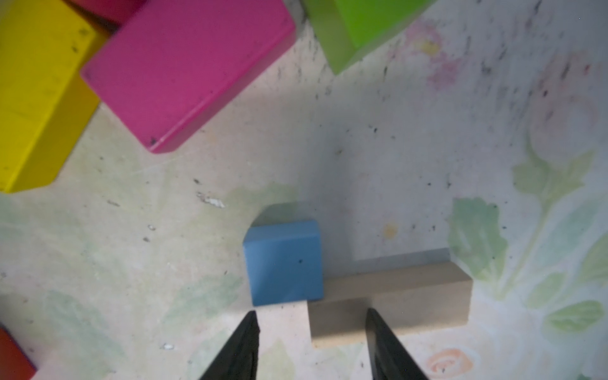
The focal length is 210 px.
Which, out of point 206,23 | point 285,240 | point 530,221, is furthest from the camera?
point 530,221

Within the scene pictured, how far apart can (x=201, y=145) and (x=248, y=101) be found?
0.96 inches

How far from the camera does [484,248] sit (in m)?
0.107

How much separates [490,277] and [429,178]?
66mm

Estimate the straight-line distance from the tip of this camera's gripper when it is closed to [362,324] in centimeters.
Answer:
2.5

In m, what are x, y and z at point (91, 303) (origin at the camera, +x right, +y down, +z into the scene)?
(-0.100, 0.046, 0.099)

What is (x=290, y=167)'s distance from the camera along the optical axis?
89 millimetres

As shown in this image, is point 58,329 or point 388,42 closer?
point 388,42

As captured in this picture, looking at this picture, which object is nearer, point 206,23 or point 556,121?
point 206,23

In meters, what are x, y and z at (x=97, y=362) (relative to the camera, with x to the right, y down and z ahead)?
(-0.107, 0.078, 0.108)

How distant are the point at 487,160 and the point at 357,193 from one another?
6.0cm

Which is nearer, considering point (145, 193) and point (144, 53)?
point (144, 53)

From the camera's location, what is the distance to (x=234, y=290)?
0.337ft

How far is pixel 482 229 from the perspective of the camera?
10.4cm

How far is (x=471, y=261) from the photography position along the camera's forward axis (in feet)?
0.356

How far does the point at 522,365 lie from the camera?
13.1 centimetres

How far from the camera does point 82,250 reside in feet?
0.302

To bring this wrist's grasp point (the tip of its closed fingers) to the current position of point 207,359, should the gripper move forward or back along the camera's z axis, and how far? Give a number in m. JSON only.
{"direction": "forward", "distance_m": 0.018}

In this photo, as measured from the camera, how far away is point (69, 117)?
7.0cm

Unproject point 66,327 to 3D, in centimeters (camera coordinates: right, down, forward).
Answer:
(-11.5, 5.8, 10.1)

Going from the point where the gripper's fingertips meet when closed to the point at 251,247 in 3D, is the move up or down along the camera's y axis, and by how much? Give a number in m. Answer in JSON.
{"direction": "up", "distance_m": 0.033}

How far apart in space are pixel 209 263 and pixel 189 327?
36 millimetres

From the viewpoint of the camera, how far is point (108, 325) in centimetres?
10.3

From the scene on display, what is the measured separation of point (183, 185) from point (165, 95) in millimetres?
34

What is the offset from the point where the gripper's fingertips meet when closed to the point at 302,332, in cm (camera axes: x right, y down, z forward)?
(-0.3, 1.6, 1.7)

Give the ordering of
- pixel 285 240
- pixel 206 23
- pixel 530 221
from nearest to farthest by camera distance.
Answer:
pixel 206 23 → pixel 285 240 → pixel 530 221

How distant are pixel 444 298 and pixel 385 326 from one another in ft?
0.120
